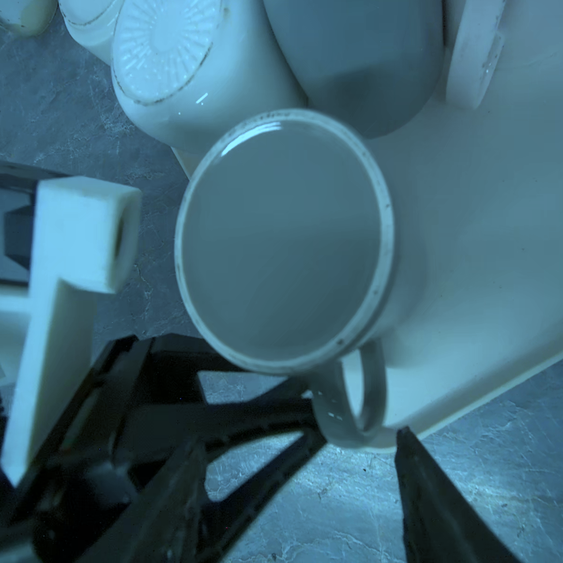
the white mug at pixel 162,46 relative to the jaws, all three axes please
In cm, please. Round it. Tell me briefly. Looks like 7 cm left, 11 cm up and 12 cm forward.
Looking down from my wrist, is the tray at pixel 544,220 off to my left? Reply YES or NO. NO
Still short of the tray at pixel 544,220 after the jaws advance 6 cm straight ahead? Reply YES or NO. YES
